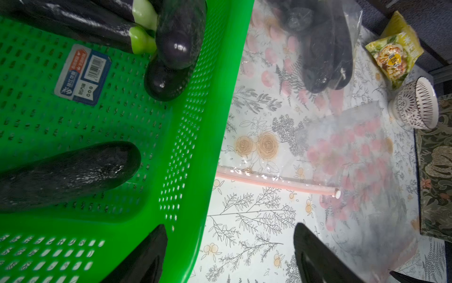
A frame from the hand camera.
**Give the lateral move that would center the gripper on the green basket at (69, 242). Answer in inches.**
5.4 in left

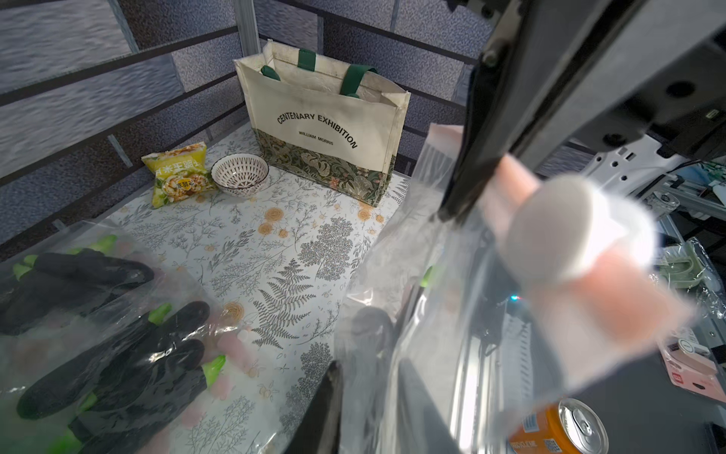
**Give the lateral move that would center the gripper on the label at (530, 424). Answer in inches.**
8.3 in right

